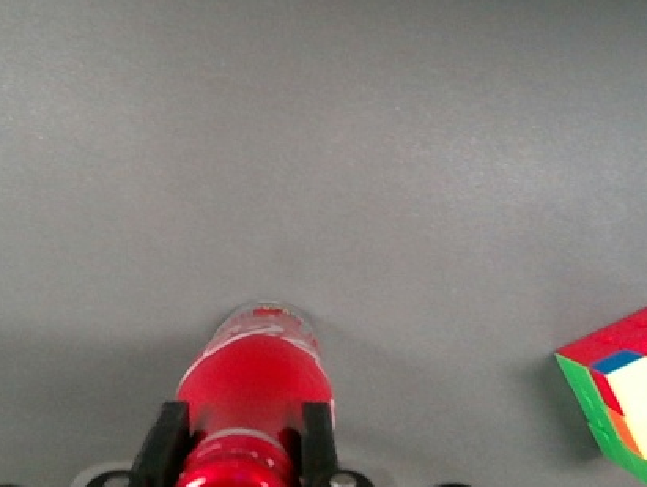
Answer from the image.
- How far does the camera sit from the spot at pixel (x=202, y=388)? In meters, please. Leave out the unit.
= 0.162
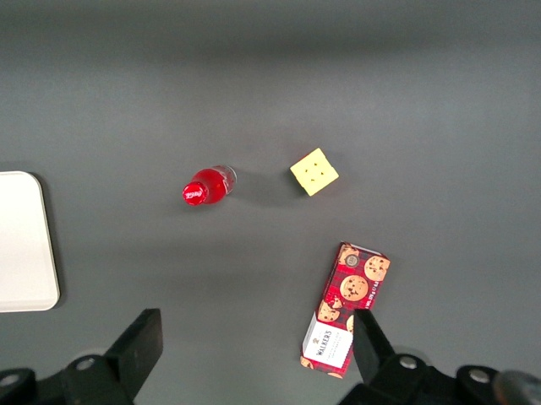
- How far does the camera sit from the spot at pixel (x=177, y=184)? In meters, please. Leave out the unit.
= 0.580
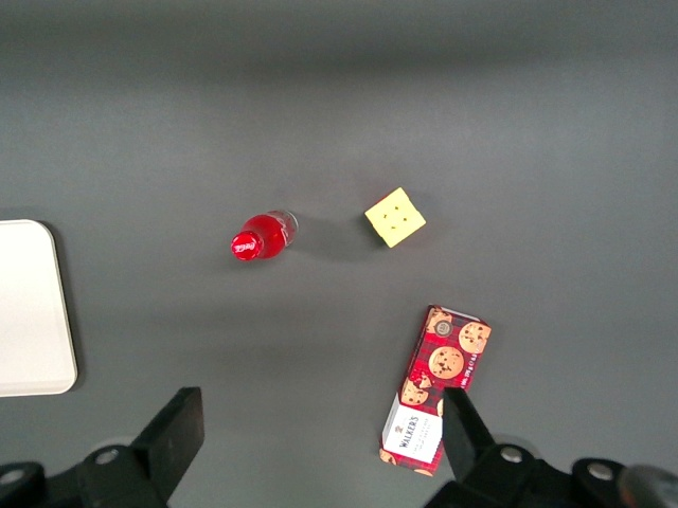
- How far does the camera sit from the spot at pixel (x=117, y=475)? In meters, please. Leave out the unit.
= 0.091
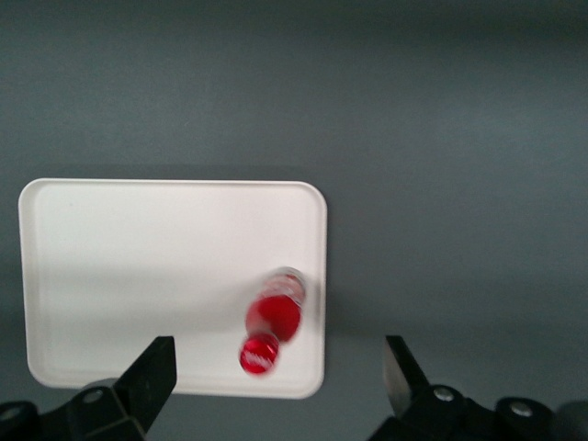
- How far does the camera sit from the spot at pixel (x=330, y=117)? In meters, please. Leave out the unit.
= 0.413
